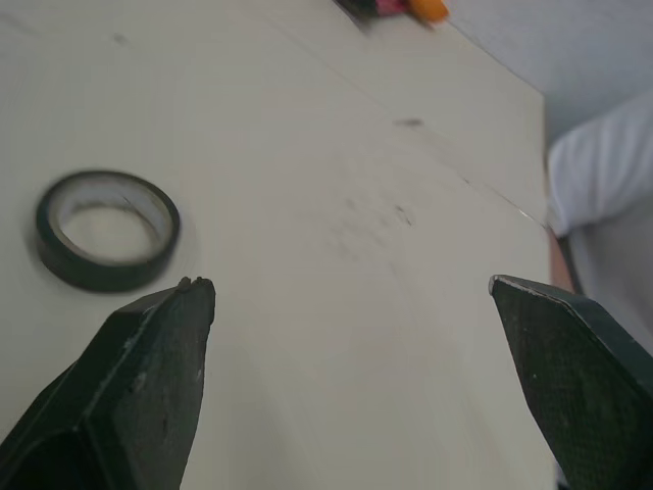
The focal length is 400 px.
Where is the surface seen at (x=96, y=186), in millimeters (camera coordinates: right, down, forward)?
(-95, -25, 163)

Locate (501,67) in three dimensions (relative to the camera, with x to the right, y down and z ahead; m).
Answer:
(0.272, -0.280, 0.619)

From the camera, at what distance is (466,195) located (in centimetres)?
32.9

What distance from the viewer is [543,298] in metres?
0.077

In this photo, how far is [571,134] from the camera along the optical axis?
506 mm

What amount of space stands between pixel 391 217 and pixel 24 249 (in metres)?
0.192

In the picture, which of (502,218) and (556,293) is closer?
(556,293)

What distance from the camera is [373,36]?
1.404ft

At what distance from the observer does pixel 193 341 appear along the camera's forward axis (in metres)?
0.085

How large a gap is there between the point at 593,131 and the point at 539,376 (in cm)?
52.9

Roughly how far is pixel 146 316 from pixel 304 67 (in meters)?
0.294

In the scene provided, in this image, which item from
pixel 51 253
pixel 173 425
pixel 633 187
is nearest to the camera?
pixel 173 425

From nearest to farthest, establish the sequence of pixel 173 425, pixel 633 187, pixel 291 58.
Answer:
pixel 173 425 → pixel 291 58 → pixel 633 187

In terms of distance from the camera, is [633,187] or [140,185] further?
[633,187]

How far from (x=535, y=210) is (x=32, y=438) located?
41.3cm

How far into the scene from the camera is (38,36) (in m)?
0.202

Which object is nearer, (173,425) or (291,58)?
(173,425)

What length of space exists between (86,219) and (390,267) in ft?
0.502

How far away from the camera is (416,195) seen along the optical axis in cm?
29.1

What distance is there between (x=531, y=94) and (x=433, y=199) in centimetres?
44.9

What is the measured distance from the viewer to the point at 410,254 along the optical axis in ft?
0.812

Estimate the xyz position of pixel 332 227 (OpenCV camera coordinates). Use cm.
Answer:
(0.3, -1.1, 22.9)

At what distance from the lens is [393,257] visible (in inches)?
9.37
